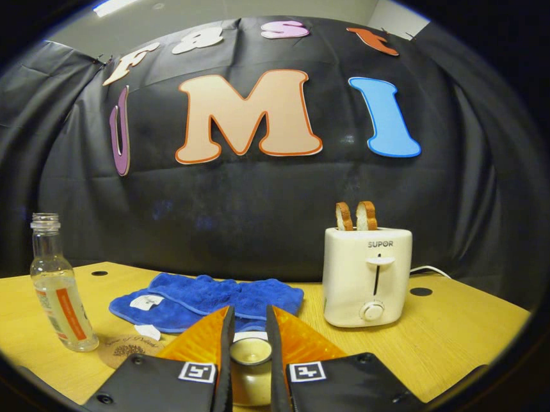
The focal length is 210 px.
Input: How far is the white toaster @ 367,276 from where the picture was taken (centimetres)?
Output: I'd estimate 25.3 cm.
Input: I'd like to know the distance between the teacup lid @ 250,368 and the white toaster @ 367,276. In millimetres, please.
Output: Just about 231 mm.
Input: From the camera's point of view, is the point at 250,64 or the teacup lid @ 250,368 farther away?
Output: The point at 250,64 is the farther one.
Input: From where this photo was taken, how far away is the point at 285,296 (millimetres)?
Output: 335 mm.
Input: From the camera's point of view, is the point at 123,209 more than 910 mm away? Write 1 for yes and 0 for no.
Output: 0
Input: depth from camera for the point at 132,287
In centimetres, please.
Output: It's 37.6 cm away.
